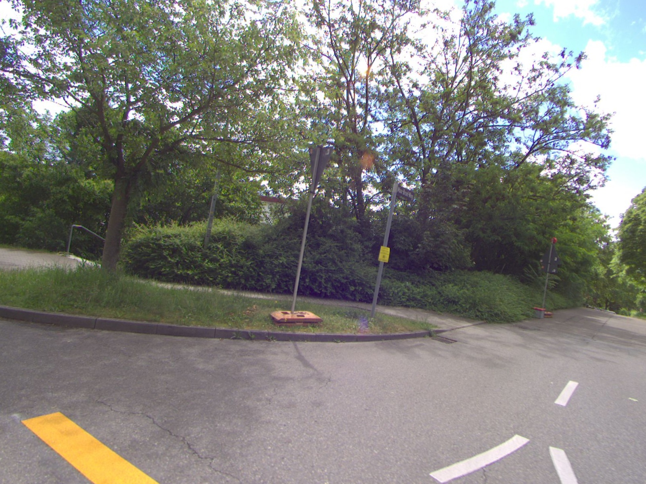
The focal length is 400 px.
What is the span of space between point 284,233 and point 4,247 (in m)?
8.64

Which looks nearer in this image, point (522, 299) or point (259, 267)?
point (259, 267)

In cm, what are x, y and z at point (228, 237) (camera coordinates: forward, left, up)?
(1179, 271, 11)

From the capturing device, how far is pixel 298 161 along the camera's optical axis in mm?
8764

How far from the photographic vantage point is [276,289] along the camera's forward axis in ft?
36.9

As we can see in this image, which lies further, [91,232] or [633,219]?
[633,219]

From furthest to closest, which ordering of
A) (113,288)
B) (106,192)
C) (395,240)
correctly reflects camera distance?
(106,192) > (395,240) > (113,288)

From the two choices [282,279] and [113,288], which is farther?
[282,279]

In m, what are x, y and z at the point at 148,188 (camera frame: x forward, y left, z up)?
(7.48, 3.15, 0.93)

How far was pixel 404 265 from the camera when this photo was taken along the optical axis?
13640 mm

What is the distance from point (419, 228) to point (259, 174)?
7044 millimetres

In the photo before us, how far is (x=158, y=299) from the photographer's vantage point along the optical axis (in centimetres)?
679

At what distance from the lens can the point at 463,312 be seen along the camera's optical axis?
11.5 metres

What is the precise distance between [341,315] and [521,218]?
1176cm

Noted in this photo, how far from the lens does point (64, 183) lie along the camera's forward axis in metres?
14.8

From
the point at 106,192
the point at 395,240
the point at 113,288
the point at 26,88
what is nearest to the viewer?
the point at 113,288

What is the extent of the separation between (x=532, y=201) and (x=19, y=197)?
21.7 metres

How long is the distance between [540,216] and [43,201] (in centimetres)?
2052

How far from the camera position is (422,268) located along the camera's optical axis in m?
14.7

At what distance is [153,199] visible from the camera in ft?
25.9

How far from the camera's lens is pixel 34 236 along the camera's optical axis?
14.1 meters

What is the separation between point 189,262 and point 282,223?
10.4ft

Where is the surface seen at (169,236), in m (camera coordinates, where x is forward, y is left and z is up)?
(11.39, 4.24, 0.12)
